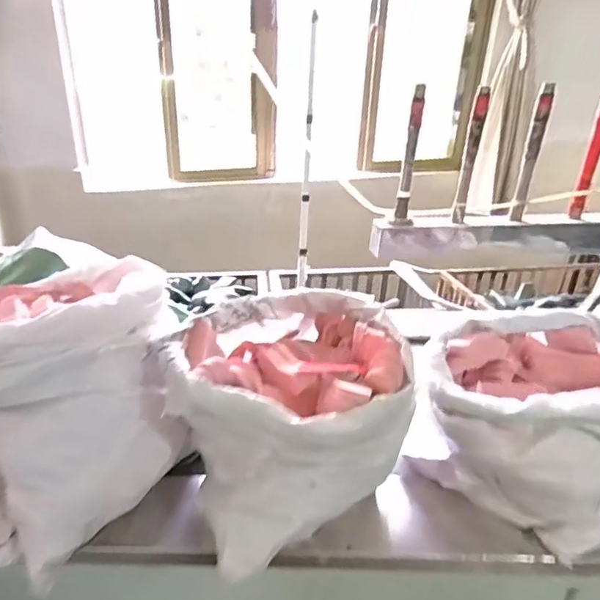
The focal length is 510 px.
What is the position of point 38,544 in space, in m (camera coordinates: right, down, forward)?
(-0.463, 0.435, 0.776)

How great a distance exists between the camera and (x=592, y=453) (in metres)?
0.989

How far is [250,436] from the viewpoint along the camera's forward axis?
0.783 metres

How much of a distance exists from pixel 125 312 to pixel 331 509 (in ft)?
1.710

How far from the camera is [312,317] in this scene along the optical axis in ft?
3.734

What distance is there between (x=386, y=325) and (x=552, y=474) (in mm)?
417

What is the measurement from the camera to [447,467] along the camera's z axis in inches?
42.29

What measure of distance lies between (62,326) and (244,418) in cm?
34.4

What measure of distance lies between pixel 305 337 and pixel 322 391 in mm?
219

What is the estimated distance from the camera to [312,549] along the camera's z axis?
91.6 cm

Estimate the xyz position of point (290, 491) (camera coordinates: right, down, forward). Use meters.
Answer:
(-0.019, 0.341, 0.857)

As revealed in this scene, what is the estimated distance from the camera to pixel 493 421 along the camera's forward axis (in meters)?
0.992

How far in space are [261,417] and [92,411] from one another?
12.51 inches

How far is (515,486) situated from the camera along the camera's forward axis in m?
1.023

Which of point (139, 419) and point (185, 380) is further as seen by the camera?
point (139, 419)

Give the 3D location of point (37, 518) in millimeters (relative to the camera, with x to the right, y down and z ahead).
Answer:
(-470, 394, 793)

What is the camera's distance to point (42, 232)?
4.963ft

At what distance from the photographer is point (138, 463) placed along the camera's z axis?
0.877m

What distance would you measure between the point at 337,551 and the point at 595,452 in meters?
0.493
